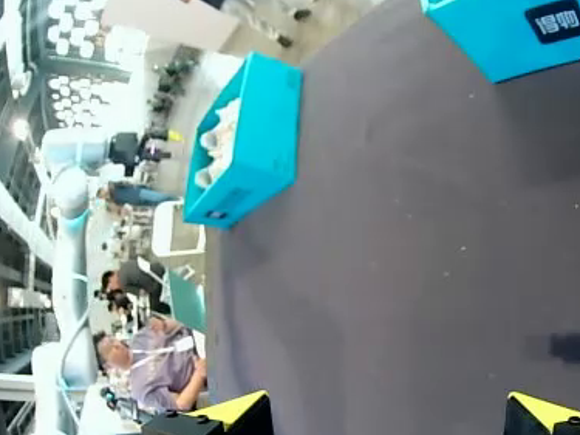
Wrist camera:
### Guess how far the spot at (180, 251) is from the lens. In centimeters, please.
257 cm

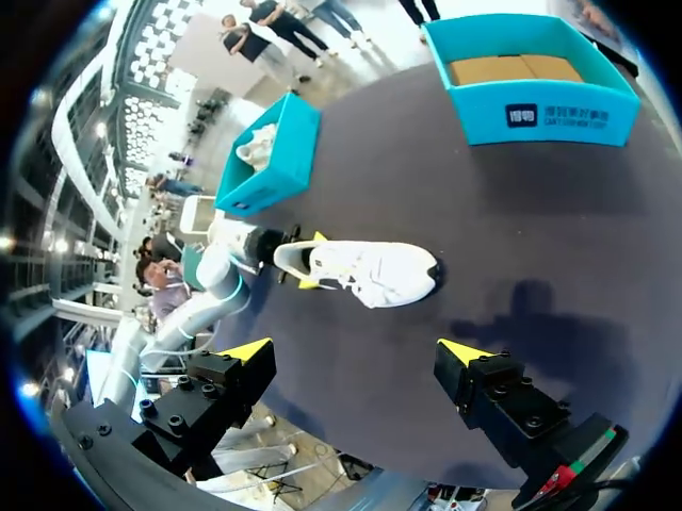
### Guess how far the spot at (187, 226) is from the lens. In centimeters, please.
187 cm

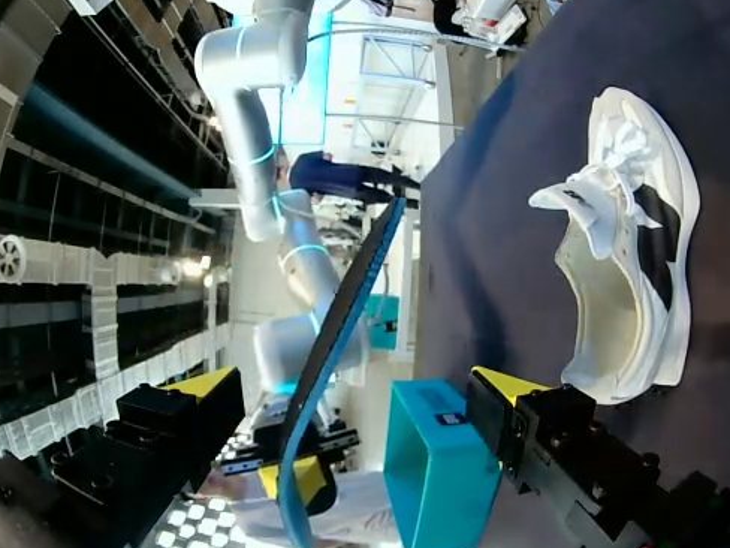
### Guess how far the spot at (606, 357) is from the lens. In centimeters, please.
20 cm

